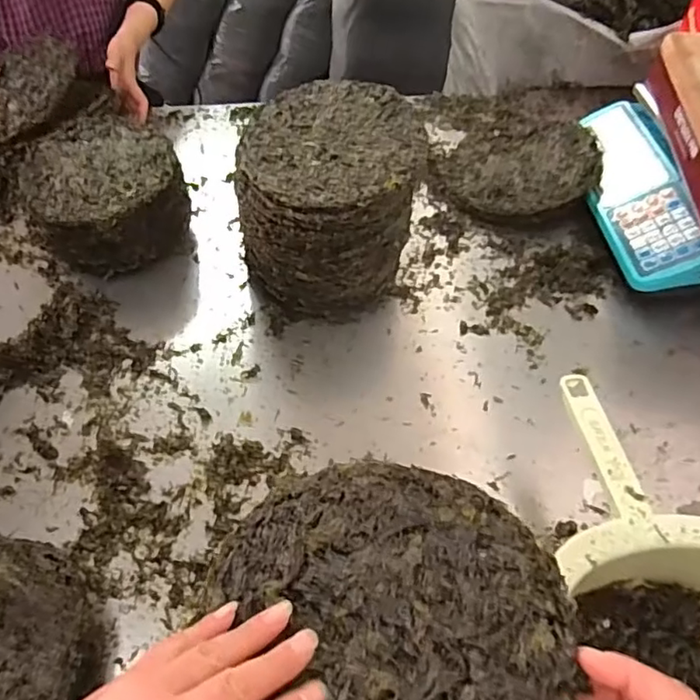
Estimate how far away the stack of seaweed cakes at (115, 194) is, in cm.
77.6
